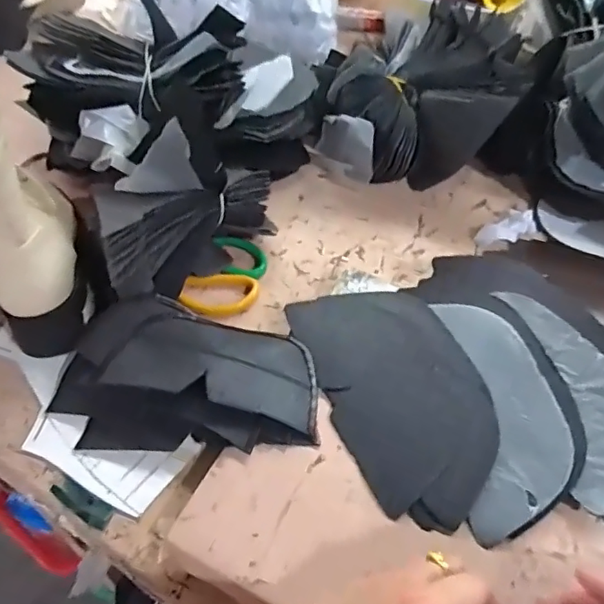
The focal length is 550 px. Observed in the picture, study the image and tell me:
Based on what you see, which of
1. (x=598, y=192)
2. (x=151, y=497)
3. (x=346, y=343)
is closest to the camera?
(x=151, y=497)

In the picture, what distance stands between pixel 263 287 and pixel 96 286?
160 mm

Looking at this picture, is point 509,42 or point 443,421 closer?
point 443,421

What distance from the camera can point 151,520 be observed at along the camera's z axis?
0.410 m

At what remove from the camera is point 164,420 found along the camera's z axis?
0.440 meters

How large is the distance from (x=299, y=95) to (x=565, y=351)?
0.392 m

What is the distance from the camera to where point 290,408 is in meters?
0.434

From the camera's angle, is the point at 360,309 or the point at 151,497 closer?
the point at 151,497

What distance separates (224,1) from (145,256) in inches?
17.61

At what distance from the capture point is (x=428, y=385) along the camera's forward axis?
443 mm

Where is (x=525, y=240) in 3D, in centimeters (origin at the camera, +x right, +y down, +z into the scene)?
(24.3, -6.7, 60.0)

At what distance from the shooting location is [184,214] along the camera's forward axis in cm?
50.4

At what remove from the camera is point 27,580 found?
101.1 centimetres

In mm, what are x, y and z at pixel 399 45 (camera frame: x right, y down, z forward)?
(114, -299, 643)

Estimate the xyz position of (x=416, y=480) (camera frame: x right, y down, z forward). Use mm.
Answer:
(83, 130, 400)

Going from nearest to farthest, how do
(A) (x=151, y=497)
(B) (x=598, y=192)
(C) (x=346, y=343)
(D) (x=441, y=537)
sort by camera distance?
(D) (x=441, y=537) → (A) (x=151, y=497) → (C) (x=346, y=343) → (B) (x=598, y=192)

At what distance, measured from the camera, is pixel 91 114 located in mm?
550

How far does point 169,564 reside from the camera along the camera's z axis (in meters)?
0.386

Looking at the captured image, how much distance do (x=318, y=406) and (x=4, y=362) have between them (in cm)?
28.6

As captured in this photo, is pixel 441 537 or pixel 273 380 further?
pixel 273 380

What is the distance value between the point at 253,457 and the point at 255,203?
0.876 ft

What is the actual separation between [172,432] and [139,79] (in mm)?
370

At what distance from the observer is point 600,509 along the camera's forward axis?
377mm
